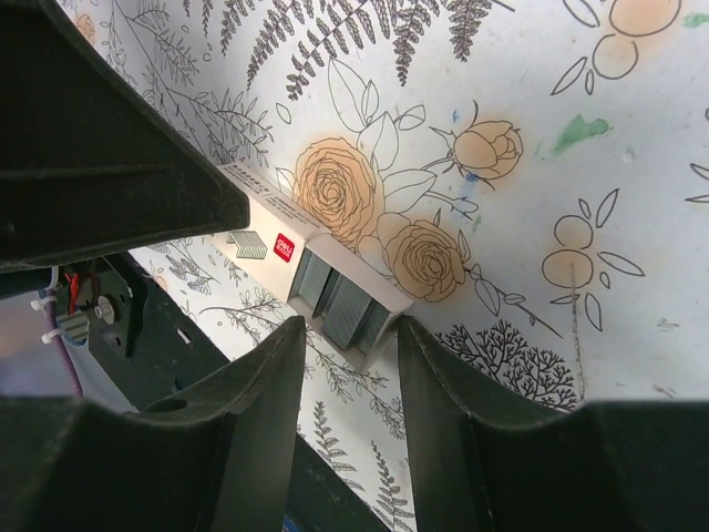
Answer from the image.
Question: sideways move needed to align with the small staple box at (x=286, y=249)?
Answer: That's 0.02 meters to the left.

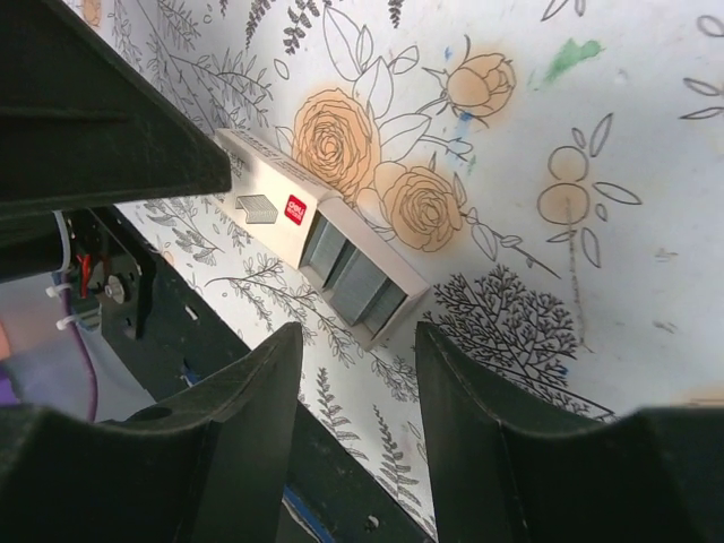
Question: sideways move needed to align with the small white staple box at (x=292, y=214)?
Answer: That's 0.02 meters to the left.

